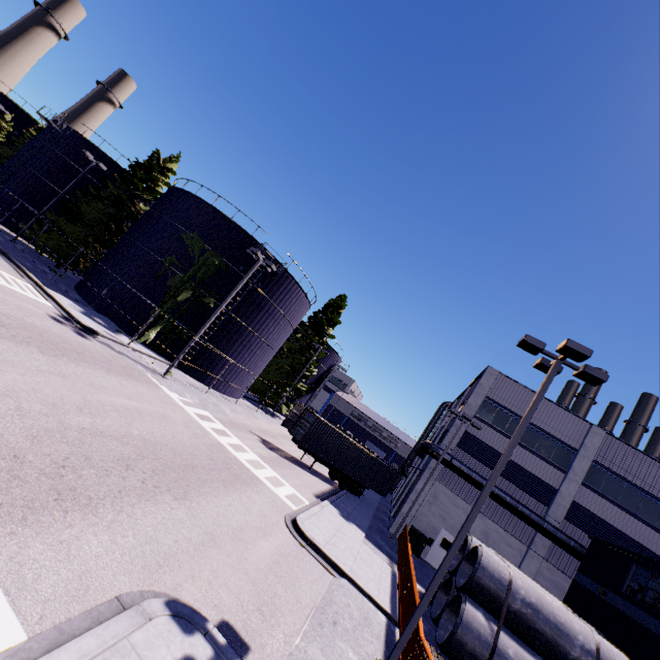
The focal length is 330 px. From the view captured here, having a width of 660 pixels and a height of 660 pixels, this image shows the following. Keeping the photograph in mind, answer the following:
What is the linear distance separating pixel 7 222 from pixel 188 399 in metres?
30.7

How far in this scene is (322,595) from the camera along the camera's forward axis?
396 inches

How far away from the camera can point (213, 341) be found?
2742 cm

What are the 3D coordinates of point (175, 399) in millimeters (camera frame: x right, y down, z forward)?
(-8716, 3935, 18656)

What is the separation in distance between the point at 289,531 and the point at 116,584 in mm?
8025

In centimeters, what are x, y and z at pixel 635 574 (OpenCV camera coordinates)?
(1478, 1184, 1595)

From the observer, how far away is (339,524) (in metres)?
17.1

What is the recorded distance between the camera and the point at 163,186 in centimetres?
3453

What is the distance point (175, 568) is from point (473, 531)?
23.3 m

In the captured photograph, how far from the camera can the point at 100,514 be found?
6992 millimetres

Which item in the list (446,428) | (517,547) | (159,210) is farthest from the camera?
(446,428)

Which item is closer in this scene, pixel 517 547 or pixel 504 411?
pixel 517 547

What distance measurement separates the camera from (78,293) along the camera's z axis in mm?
26828

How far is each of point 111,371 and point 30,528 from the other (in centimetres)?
1139

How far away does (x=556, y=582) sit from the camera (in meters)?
21.7

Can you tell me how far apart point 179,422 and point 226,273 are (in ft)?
48.1

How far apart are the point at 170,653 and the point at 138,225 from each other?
3116 cm

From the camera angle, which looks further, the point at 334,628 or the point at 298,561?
the point at 298,561

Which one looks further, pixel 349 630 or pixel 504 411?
pixel 504 411

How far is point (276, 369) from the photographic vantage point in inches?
1625

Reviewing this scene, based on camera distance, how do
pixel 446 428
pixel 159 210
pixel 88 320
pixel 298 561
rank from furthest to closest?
pixel 446 428 > pixel 159 210 > pixel 88 320 > pixel 298 561

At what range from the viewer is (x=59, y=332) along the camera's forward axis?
1565 centimetres

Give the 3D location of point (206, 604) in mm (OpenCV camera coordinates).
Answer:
(-2503, 5582, 6703)
